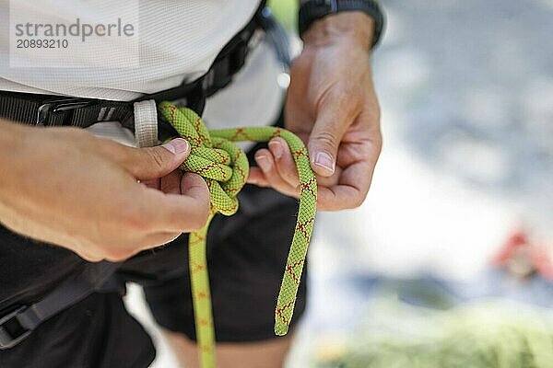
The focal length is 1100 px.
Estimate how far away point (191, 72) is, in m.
0.78
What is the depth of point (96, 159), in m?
0.61
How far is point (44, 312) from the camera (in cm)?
76.2
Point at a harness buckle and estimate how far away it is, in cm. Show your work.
Location: (59, 107)
Edge pixels: (37, 115), (94, 102)
Apparent size = √((94 - 37)² + (115 - 102)²) = 58 px
Physical size ≈ 3.8 cm
Distance from the camera = focal length · physical size / apparent size = 1100 · 3.8 / 58 = 72.1 cm
